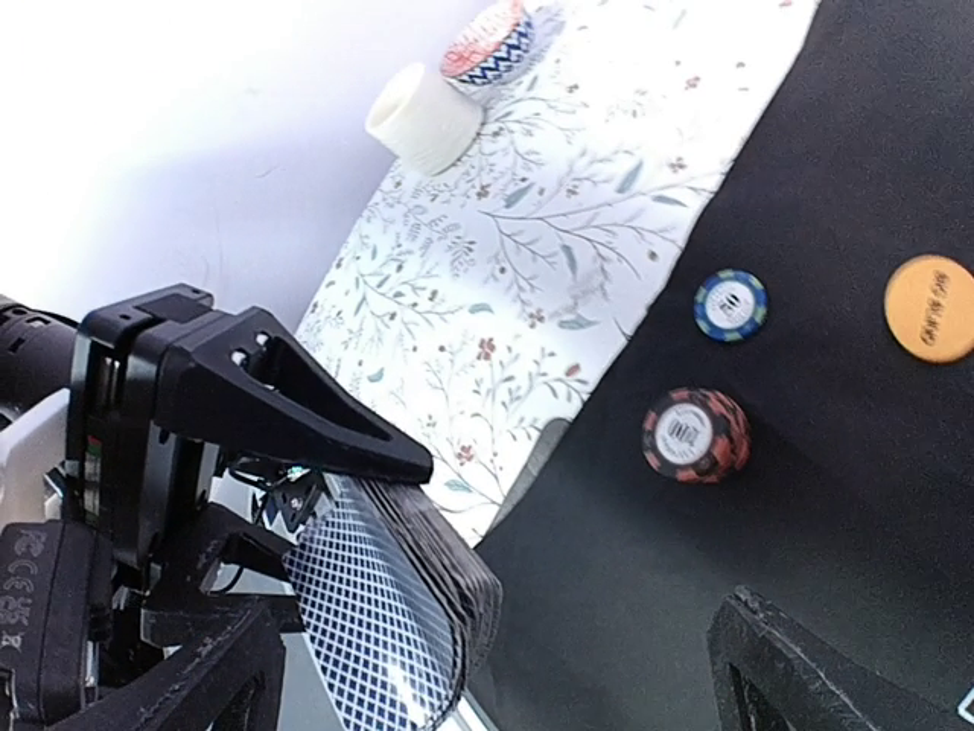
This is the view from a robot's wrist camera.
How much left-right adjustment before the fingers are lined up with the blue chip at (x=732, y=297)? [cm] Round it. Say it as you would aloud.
right twelve centimetres

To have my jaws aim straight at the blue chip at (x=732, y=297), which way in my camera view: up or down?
up

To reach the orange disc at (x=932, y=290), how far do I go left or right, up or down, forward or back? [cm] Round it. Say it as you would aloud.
right twenty centimetres; up four centimetres; forward ten centimetres

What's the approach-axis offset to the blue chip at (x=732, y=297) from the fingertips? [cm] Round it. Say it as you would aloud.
seventeen centimetres

